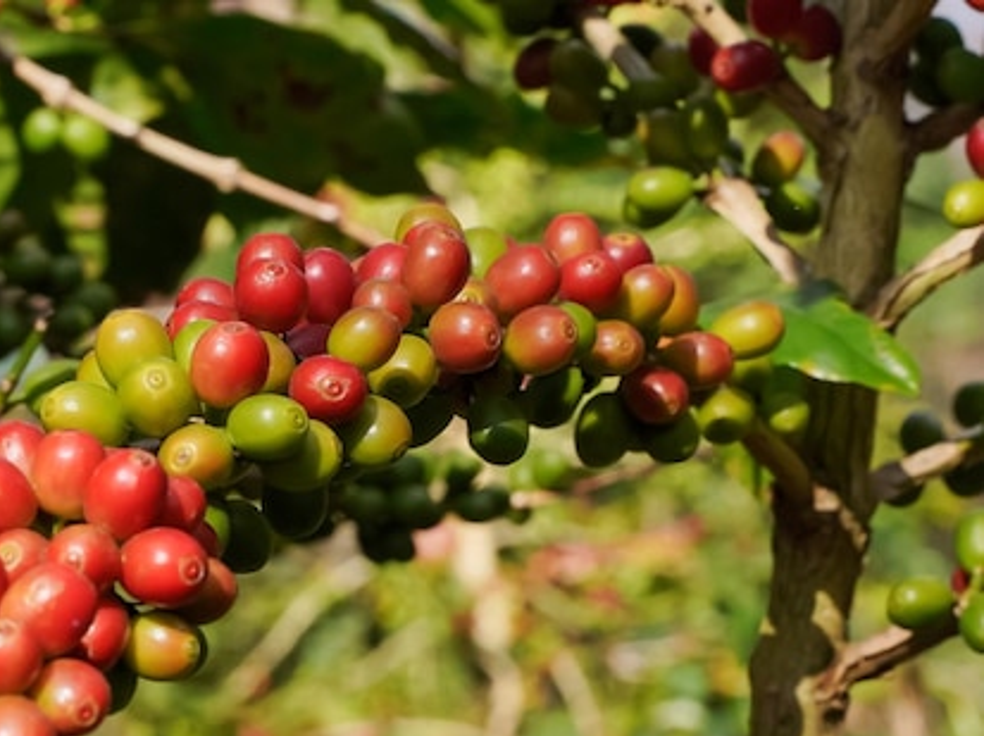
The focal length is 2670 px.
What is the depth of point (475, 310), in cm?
42.0
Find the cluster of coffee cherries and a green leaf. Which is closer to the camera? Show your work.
Cluster of coffee cherries: pixel (418, 363), depth ≈ 42.1 cm
Green leaf: pixel (842, 344), depth ≈ 48.7 cm
Depths: 42.1 < 48.7
Closer to the camera: cluster of coffee cherries
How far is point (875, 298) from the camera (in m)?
0.528
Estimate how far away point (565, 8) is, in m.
0.577
